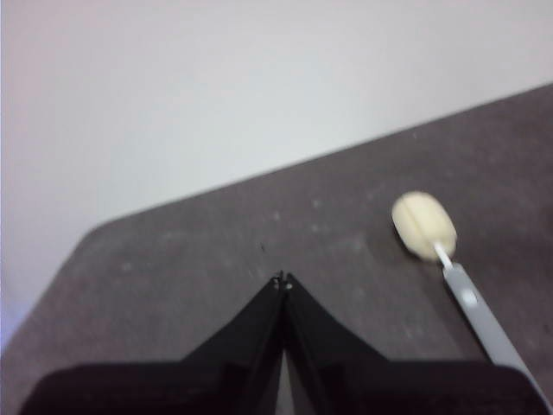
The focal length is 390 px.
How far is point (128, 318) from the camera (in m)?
0.474
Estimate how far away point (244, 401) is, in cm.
7.1
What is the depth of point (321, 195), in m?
0.614
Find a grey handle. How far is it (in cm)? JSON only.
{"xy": [499, 349], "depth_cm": 28.8}
